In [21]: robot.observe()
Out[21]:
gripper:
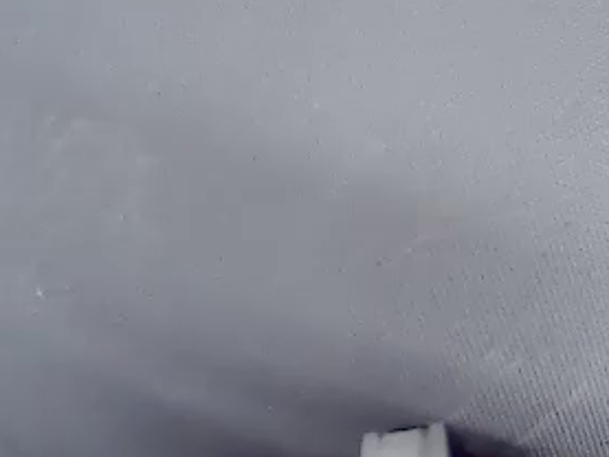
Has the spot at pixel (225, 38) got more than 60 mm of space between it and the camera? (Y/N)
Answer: Y
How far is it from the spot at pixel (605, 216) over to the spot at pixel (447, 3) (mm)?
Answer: 36 mm
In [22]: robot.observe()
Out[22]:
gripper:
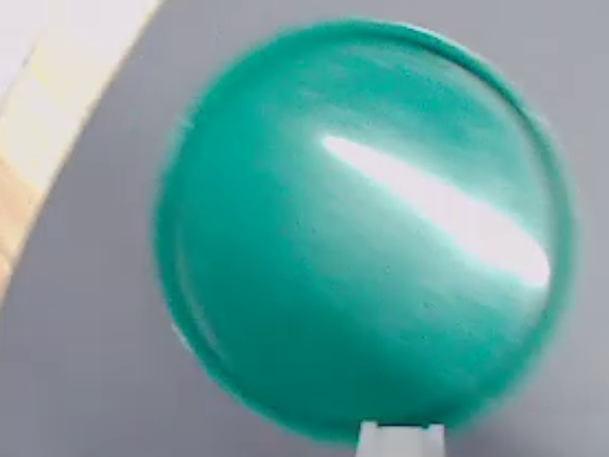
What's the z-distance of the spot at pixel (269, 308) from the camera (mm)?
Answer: 128 mm
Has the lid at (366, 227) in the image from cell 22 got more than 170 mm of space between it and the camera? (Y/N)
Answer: N
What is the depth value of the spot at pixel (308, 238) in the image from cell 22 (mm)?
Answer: 127 mm
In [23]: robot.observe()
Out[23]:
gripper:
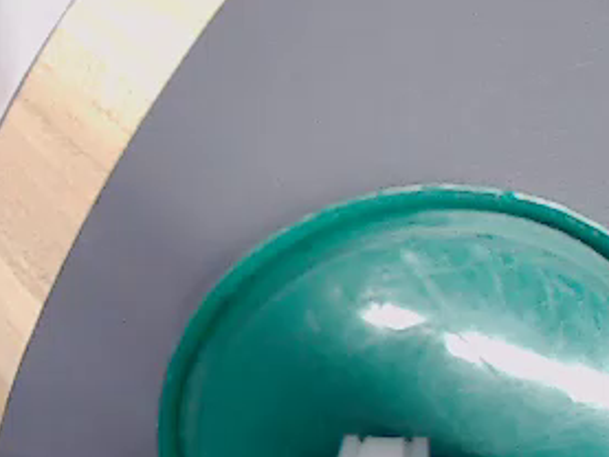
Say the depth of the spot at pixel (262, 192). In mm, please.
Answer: 97 mm
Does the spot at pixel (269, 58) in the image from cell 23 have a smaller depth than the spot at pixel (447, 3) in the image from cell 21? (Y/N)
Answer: N
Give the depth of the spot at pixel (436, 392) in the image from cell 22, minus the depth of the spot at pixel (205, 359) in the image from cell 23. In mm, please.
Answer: 28 mm
